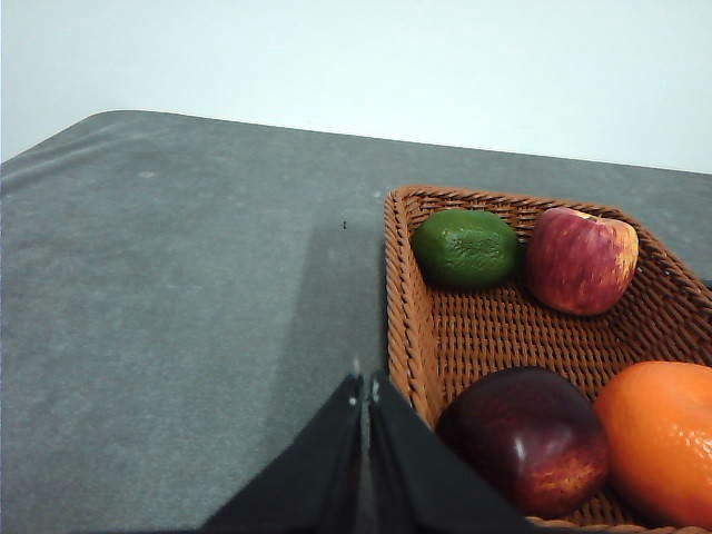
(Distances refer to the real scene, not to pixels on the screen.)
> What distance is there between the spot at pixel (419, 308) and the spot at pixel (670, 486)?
Measured point to point, the spot at pixel (419, 308) and the spot at pixel (670, 486) are 148 mm apart.
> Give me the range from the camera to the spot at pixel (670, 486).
The distance between the lens and the spot at pixel (670, 486) is 202 mm.
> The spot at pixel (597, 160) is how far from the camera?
Along the camera's viewing axis, the spot at pixel (597, 160) is 745 mm out.
